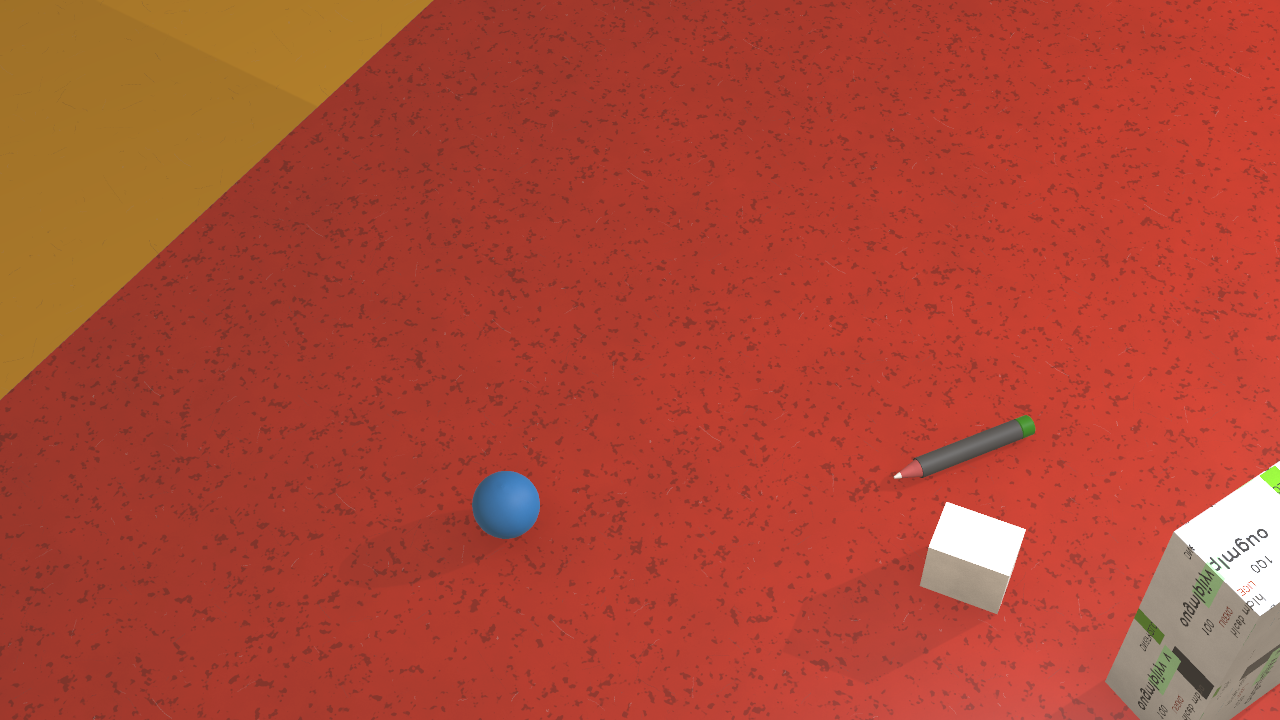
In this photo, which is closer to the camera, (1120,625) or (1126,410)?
(1120,625)

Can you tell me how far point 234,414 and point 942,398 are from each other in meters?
0.48

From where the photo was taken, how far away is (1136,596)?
3.251 ft

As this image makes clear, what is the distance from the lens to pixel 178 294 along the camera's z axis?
1158mm

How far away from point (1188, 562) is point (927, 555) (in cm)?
18.3

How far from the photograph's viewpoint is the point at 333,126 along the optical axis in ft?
4.13

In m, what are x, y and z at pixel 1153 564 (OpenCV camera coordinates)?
(0.320, 0.128, 1.004)

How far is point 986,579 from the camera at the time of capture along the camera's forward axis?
962 mm

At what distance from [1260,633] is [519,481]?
0.44 m

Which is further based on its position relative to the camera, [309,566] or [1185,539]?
[309,566]

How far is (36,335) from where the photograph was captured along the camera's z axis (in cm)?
201.7

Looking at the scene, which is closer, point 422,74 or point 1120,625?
point 1120,625

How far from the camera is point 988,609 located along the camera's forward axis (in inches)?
38.81

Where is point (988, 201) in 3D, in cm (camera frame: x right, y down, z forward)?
(25.8, -11.7, 119.3)

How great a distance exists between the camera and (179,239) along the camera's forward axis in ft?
3.90

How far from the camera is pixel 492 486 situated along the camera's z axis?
1002mm

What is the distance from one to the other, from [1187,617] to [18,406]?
76.4cm
